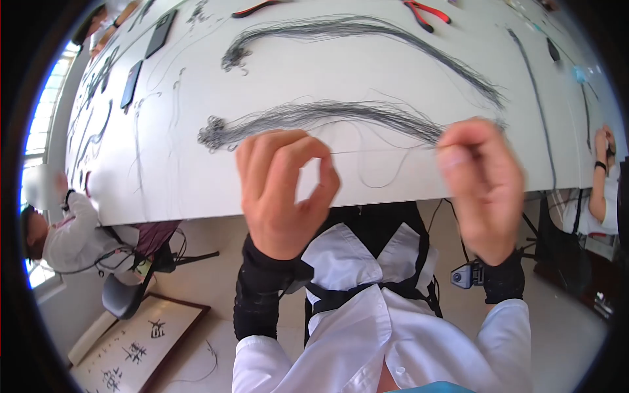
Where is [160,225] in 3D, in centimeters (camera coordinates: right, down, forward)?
(-71.6, 7.9, 63.8)

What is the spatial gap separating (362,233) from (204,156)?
0.356m

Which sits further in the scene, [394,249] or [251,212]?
[394,249]

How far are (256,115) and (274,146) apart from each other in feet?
0.511

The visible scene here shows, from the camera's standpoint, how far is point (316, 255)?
0.446 metres

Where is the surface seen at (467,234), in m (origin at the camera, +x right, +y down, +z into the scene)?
(0.104, 0.021, 0.123)

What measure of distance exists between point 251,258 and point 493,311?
366mm

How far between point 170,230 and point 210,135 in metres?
0.695

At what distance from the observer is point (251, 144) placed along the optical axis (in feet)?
0.436

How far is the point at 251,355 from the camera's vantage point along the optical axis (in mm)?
219

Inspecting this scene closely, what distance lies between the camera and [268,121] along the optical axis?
0.244 m

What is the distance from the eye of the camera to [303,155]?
131 millimetres

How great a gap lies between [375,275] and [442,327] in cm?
17.2

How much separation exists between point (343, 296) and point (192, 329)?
1215 mm

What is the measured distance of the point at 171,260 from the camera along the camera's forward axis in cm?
69.7

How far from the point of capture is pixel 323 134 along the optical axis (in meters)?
0.247

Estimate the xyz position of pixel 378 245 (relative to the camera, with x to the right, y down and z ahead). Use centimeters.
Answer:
(11.2, 8.4, 42.7)

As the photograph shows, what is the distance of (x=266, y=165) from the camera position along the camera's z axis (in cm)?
13.0

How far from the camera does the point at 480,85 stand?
0.215 meters
